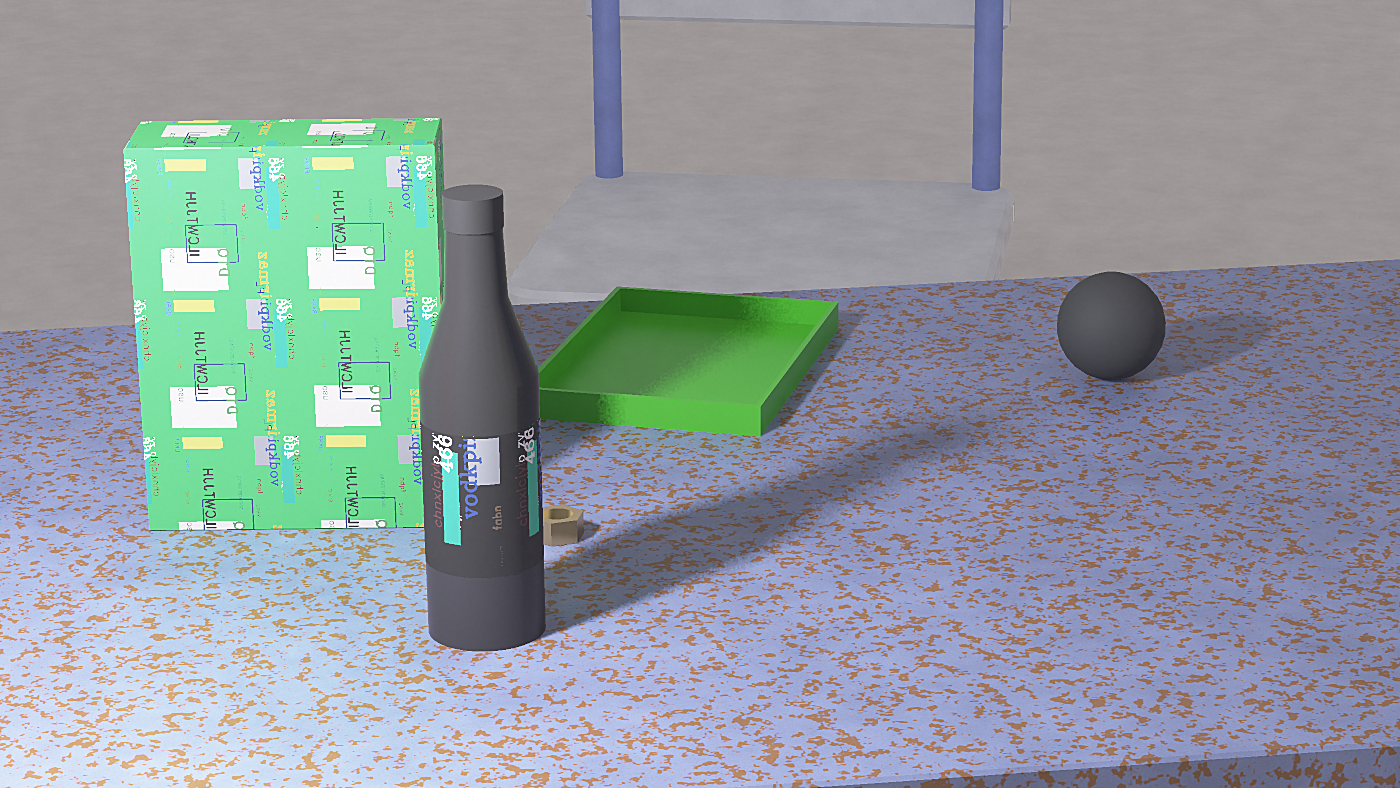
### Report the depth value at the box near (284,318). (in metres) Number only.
1.82

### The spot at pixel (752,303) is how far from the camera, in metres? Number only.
2.20

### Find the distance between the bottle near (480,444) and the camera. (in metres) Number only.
1.66

